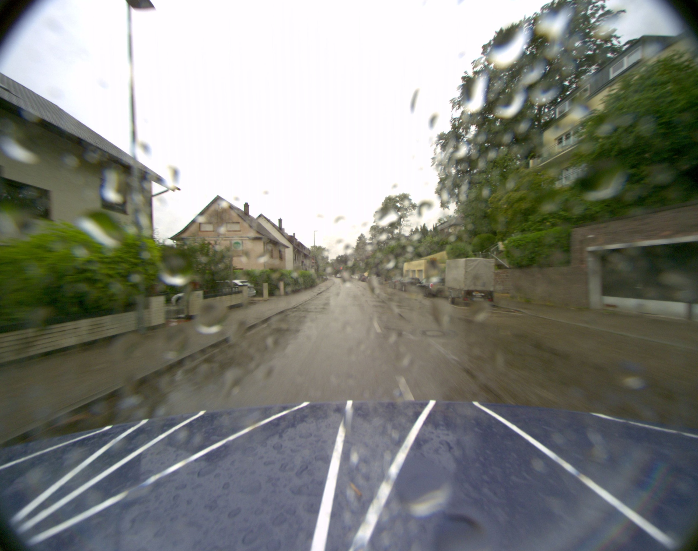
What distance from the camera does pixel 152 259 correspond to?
6.99m

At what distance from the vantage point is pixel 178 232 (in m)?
27.9

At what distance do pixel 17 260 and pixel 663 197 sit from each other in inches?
982

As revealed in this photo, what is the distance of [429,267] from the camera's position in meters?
33.6

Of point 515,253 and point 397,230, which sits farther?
point 397,230

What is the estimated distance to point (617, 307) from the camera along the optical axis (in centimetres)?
899

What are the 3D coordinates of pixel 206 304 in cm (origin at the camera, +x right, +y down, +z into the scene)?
(-566, 104, 963)

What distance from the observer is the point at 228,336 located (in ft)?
22.7

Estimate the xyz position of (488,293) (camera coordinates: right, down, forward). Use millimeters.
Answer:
(6481, 713, 11533)

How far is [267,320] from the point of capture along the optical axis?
9.52 meters

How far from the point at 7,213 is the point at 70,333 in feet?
20.6

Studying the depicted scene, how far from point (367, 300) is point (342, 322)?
794cm

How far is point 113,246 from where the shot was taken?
6.08m

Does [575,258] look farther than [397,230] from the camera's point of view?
No

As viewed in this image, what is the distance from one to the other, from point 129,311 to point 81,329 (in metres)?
1.30

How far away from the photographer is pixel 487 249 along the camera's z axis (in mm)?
22598

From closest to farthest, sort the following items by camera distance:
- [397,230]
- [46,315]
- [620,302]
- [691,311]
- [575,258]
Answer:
[46,315]
[691,311]
[620,302]
[575,258]
[397,230]

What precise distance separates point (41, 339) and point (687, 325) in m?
15.8

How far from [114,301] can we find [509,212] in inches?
763

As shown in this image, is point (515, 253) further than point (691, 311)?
Yes

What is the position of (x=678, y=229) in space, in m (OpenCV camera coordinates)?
(9.21, -1.36, 6.88)

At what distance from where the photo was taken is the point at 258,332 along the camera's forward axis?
7.62 meters

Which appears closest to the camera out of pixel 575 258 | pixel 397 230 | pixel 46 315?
pixel 46 315
